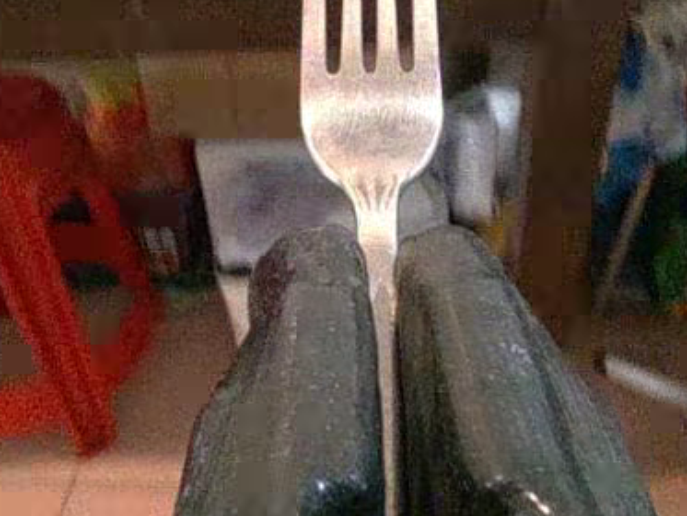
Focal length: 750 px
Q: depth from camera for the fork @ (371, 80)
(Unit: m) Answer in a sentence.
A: Relative to the camera, the fork @ (371, 80) sits at a depth of 0.122 meters.
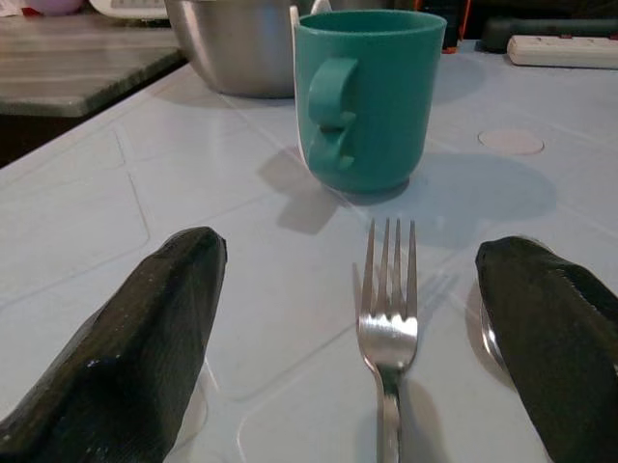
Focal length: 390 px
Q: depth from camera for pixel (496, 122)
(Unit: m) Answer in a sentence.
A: Relative to the camera, pixel (496, 122) sits at a depth of 0.334 meters.
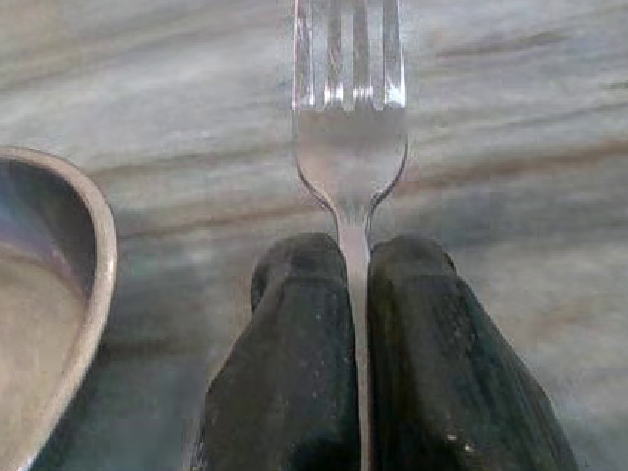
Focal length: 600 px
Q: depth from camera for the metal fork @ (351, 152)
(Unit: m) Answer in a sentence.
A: Relative to the camera, the metal fork @ (351, 152) sits at a depth of 0.129 meters.
